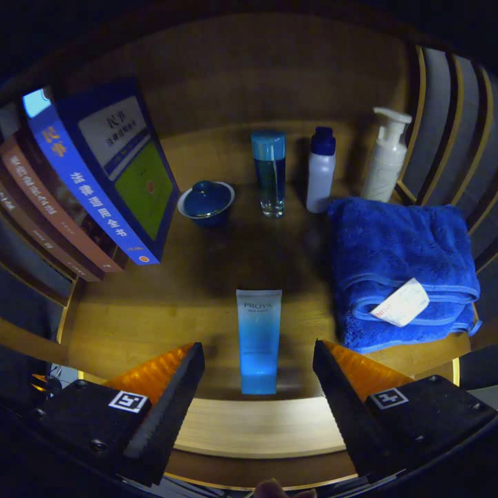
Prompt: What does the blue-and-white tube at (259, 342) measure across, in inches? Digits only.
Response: 1.6

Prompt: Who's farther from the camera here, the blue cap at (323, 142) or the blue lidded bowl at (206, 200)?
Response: blue lidded bowl

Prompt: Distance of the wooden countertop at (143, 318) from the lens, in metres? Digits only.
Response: 0.243

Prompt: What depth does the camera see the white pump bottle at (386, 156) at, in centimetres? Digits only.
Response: 21.2

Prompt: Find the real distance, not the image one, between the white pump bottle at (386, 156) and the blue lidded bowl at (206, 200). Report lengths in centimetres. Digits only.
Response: 23.7

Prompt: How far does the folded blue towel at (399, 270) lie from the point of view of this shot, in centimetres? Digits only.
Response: 16.9

